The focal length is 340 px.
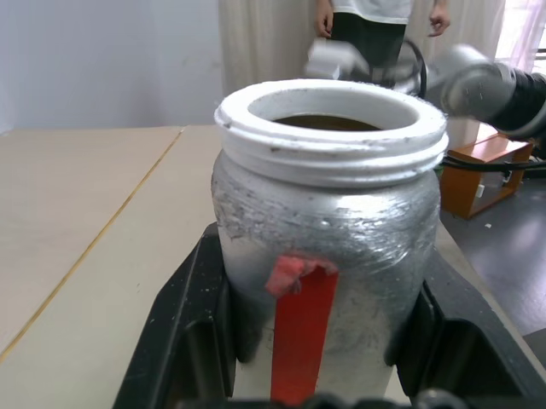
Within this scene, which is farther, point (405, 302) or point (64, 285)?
point (64, 285)

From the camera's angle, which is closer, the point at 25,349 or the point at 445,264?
the point at 445,264

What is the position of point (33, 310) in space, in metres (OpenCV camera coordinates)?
(-0.196, 0.086, 0.271)

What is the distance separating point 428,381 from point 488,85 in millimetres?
343

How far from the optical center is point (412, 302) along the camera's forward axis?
2.51 inches

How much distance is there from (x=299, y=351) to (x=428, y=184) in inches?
1.53

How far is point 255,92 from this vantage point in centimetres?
6.6

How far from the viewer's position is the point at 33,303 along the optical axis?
277 millimetres

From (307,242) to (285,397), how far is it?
0.123 ft

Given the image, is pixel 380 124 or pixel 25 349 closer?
pixel 380 124

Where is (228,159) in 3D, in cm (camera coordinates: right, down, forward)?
(-0.8, -0.8, 6.0)

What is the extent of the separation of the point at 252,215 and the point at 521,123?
0.387 m

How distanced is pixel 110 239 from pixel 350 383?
13.42 inches

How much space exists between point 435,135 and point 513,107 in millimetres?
354

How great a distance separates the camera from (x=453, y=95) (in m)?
0.330

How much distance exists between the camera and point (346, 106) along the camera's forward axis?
0.231ft

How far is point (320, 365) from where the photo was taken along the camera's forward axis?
0.215 ft

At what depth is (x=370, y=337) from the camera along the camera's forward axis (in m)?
0.063

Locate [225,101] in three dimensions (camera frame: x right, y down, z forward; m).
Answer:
(-0.009, -0.020, 0.063)

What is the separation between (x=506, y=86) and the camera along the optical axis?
0.318 metres

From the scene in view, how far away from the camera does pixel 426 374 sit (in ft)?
0.215
